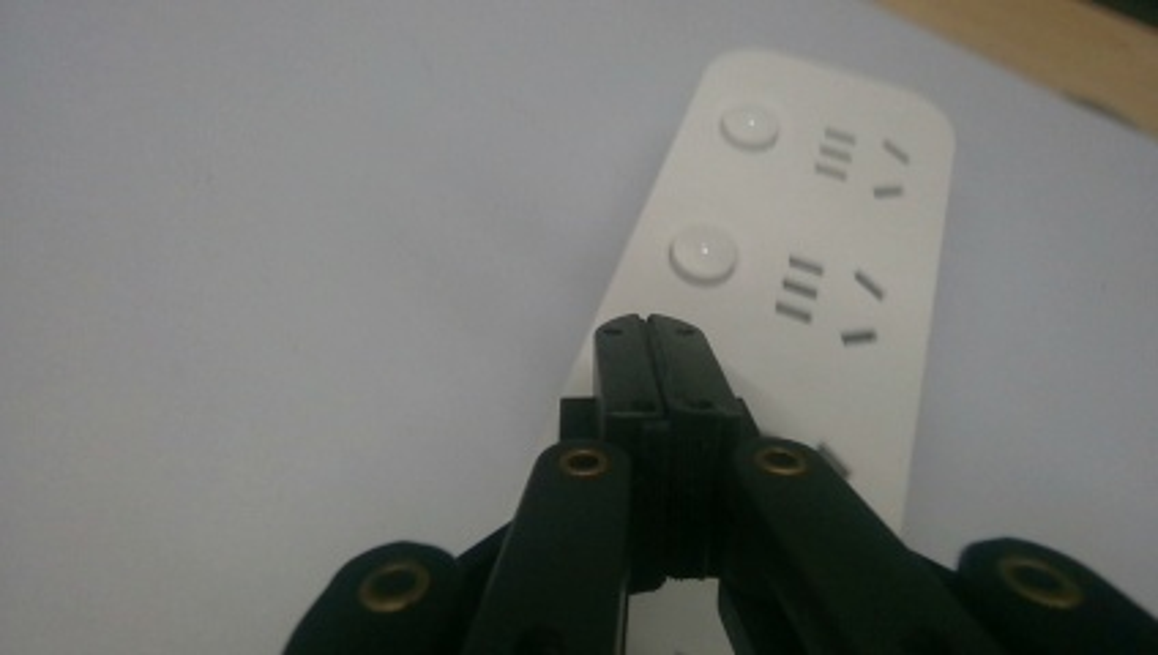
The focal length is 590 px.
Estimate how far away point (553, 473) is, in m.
0.07
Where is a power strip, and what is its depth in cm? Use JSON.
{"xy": [782, 252], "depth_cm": 13.0}
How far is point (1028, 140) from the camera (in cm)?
19.2
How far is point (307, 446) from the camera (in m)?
0.14
